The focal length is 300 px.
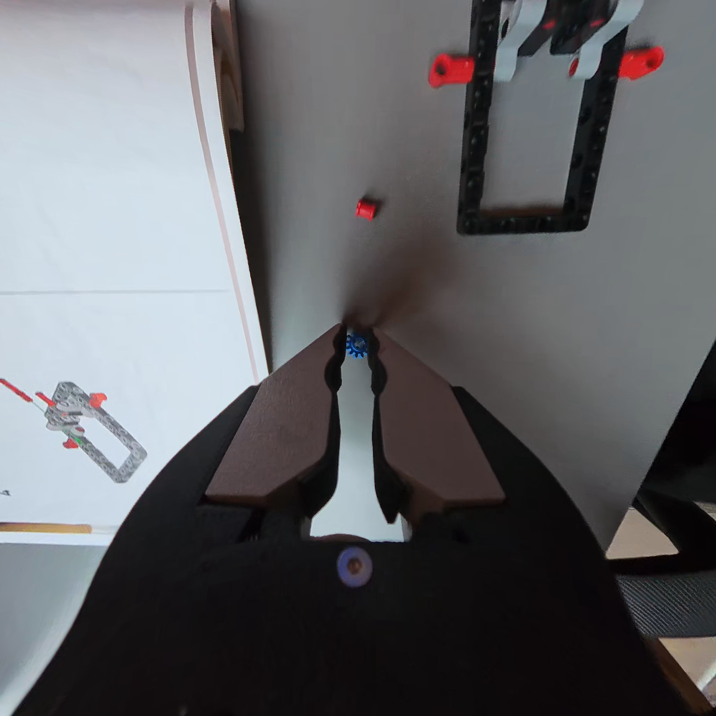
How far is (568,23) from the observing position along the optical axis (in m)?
0.11

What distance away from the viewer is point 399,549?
0.05m

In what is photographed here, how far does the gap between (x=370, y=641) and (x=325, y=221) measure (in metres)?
0.14

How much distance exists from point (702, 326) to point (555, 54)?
150 mm

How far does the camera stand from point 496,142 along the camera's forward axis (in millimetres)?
128

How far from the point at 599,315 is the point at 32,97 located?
237 mm

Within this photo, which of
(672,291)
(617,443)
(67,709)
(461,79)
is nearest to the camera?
(67,709)

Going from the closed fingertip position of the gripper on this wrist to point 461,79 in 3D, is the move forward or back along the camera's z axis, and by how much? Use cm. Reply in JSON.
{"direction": "back", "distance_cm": 3.6}

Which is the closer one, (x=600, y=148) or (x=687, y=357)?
(x=600, y=148)

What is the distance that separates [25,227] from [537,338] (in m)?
0.22

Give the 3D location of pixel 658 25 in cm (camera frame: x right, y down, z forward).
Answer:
(11.6, -12.8, 11.6)

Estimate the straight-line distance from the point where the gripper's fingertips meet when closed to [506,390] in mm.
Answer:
91

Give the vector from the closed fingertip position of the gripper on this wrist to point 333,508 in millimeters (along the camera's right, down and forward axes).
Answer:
(-15, 111, 40)

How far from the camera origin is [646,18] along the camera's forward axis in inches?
4.54

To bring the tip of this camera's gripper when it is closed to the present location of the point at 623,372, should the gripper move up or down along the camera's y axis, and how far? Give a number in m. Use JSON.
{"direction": "down", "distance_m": 0.023}

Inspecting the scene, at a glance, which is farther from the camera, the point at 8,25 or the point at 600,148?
the point at 600,148

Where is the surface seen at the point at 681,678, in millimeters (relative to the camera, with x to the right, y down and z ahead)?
(620, 614, 576)

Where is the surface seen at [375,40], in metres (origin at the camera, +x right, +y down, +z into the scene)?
(0.007, -0.123, 0.116)

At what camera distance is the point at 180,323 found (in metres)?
0.14

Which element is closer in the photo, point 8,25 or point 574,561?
point 574,561

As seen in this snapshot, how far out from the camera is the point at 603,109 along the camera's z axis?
0.389 ft

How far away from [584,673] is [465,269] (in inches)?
5.40

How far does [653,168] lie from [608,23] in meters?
0.06

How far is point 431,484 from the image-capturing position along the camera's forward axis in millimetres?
67

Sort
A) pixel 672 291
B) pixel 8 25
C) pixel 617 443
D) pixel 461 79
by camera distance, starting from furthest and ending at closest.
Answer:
1. pixel 617 443
2. pixel 672 291
3. pixel 461 79
4. pixel 8 25

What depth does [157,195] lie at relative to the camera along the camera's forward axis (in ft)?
0.35

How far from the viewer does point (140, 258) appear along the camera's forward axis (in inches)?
4.63
